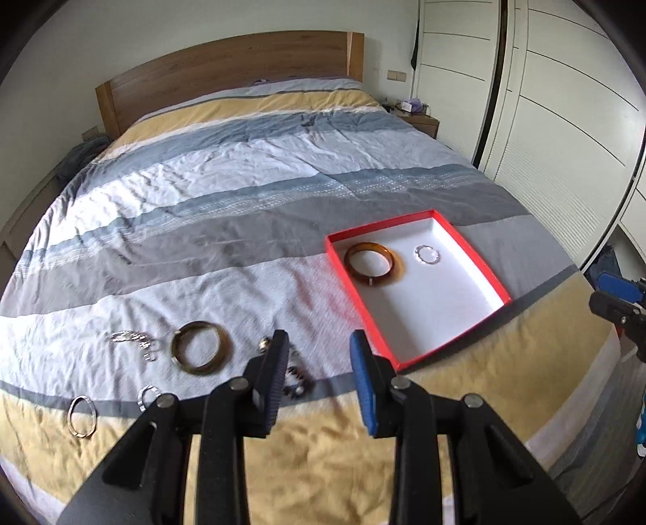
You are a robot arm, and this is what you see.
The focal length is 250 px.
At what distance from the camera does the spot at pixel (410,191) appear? 0.505 m
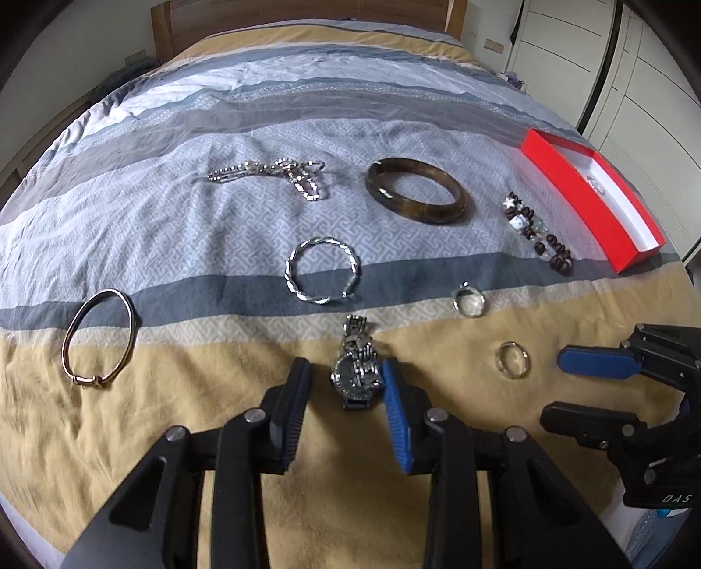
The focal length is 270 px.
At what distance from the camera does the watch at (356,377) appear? 0.112 m
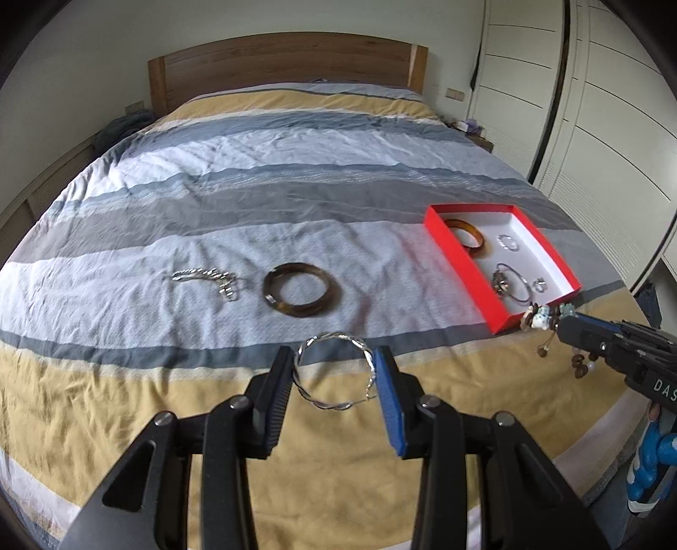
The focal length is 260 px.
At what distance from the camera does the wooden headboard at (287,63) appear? 1.156 m
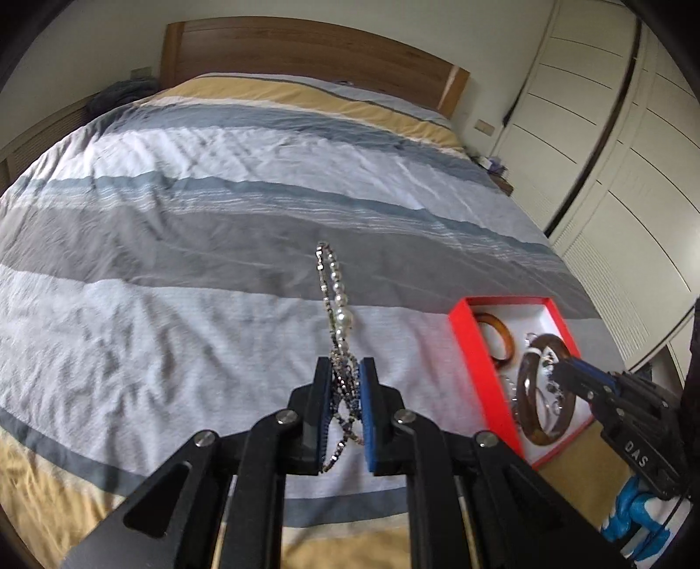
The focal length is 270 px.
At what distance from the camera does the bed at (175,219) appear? 0.298 m
